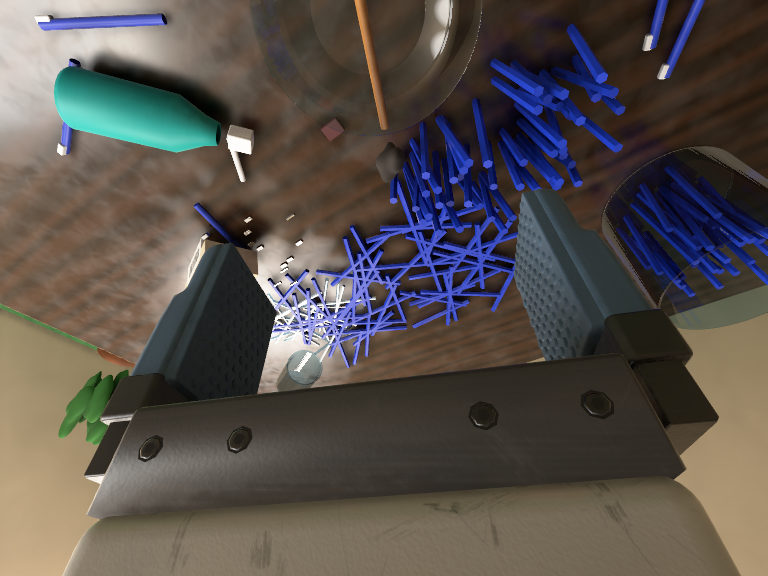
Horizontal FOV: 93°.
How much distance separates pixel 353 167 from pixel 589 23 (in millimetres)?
316

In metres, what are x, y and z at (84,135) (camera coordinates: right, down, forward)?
(-0.390, -0.199, 0.476)

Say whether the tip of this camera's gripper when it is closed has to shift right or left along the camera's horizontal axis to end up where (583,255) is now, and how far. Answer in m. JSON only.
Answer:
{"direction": "right", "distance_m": 0.049}

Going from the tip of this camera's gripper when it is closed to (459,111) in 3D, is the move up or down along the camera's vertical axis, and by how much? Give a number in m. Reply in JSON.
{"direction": "up", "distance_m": 0.215}

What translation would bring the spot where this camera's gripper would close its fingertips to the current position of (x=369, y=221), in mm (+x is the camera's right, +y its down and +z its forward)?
(-22, -97, 454)

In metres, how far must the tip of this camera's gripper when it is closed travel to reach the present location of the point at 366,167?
0.419

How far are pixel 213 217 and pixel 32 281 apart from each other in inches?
15.60

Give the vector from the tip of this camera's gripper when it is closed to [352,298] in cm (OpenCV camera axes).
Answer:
(-5.9, 3.0, 57.0)

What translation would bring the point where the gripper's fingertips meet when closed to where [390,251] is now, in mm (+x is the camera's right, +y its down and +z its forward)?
(12, -53, 500)

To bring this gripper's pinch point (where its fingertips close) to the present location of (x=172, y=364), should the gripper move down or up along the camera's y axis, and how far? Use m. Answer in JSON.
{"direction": "down", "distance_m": 0.029}

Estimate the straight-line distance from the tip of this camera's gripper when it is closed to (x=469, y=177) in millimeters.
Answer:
342

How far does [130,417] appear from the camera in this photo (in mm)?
81

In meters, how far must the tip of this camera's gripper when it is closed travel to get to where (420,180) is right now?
0.320

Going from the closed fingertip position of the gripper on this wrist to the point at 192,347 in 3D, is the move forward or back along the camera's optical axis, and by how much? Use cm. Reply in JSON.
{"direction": "back", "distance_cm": 3.5}

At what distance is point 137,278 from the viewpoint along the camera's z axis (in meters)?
0.664

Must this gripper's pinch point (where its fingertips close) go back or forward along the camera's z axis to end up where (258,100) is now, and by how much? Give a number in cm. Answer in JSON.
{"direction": "forward", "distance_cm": 31.8}

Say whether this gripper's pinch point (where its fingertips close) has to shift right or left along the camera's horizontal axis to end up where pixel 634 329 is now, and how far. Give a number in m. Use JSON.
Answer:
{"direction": "right", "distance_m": 0.050}

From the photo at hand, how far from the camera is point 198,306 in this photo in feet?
0.341

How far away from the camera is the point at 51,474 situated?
5.660ft
